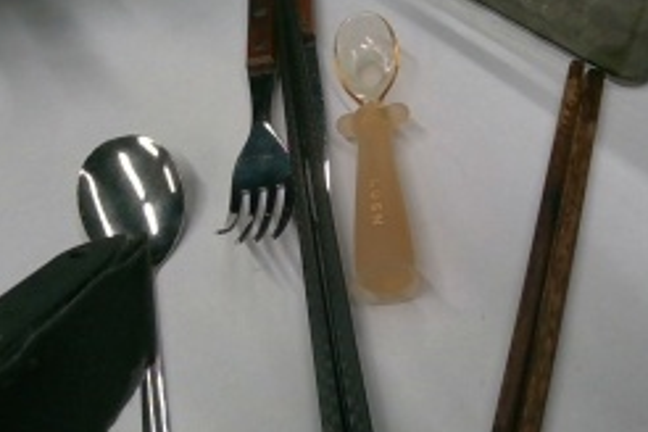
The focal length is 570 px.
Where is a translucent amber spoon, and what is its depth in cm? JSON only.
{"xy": [367, 46], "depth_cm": 24.0}
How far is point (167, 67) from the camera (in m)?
0.26
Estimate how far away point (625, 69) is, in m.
0.21
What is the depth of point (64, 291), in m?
0.07
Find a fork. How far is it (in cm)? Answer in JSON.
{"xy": [262, 198], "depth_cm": 20.2}
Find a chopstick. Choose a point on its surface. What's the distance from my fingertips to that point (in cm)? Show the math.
Where the fingertips would meet: at (413, 242), depth ~ 11.2 cm
Chopstick: at (533, 346), depth ~ 15.7 cm
Forward = object depth - fingertip depth = 15.7 - 11.2 = 4.5 cm
Right of the fingertips ~ 3.7 cm
Down from the fingertips ~ 3.1 cm
Total distance = sqrt(forward**2 + right**2 + down**2) = sqrt(4.5**2 + 3.7**2 + 3.1**2) = 6.6 cm
